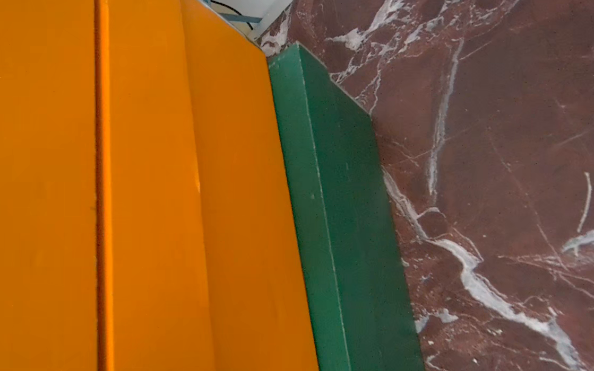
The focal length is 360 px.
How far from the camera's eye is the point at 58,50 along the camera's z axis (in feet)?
0.383

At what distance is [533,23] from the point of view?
11.25 inches

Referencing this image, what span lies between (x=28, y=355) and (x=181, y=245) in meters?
0.059

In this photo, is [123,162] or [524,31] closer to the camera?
[123,162]

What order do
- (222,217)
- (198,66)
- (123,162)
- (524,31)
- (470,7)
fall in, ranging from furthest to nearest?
1. (470,7)
2. (524,31)
3. (198,66)
4. (222,217)
5. (123,162)

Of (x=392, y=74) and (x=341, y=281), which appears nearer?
(x=341, y=281)

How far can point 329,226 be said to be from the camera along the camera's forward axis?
203 mm

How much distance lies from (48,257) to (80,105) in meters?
0.052

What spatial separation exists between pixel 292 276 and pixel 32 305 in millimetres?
129

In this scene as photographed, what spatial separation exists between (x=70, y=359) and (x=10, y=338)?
0.054ft

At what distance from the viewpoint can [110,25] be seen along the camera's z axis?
0.136 m

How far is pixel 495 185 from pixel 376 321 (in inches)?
5.03

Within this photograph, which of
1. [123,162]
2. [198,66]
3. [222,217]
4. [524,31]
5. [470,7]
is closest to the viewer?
[123,162]

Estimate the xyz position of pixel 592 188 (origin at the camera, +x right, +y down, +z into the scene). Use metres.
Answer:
(0.174, 0.004, 0.247)

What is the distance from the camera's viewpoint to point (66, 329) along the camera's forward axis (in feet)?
0.292

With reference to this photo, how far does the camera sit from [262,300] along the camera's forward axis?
166 millimetres

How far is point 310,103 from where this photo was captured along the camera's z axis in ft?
0.757

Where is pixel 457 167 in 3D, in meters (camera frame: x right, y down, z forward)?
(0.115, -0.010, 0.289)

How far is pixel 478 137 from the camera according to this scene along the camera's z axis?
0.943 feet

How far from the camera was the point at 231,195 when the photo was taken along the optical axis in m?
0.172

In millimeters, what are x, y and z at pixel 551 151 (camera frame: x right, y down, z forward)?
(160, -18, 262)

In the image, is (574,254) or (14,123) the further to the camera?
(574,254)

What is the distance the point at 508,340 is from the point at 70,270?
26.3 centimetres
